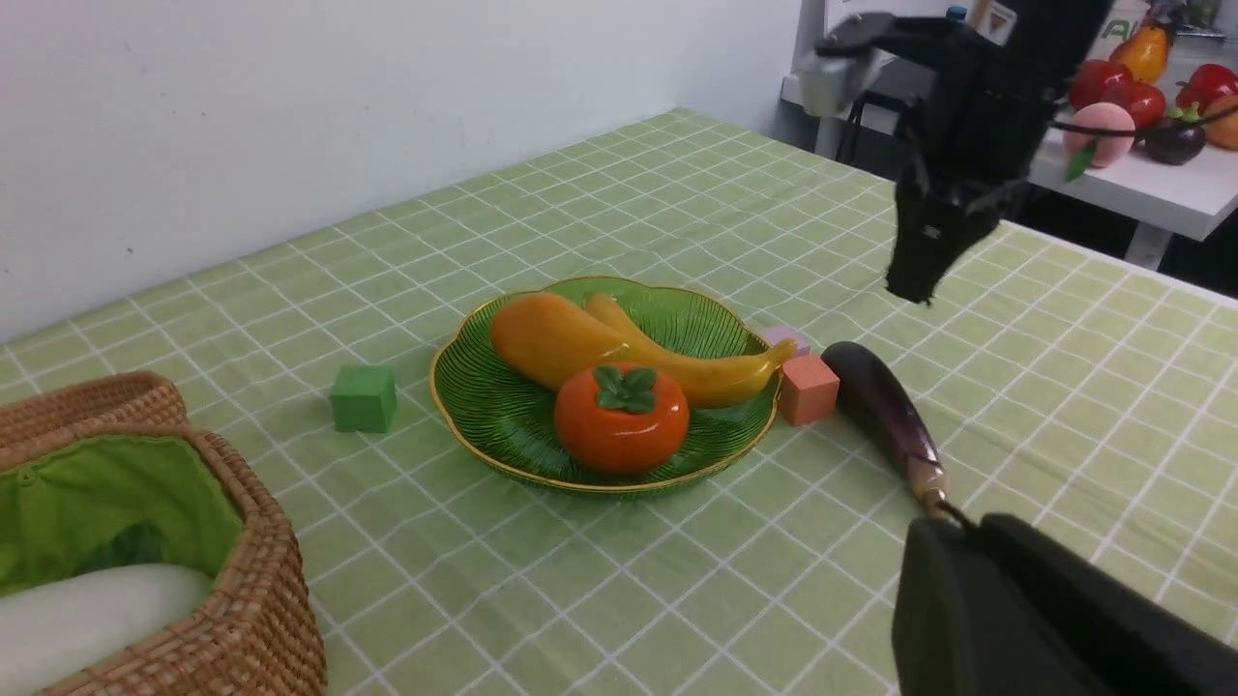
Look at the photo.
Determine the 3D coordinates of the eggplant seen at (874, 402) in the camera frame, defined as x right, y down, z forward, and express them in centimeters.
(16.8, 3.0, 58.8)
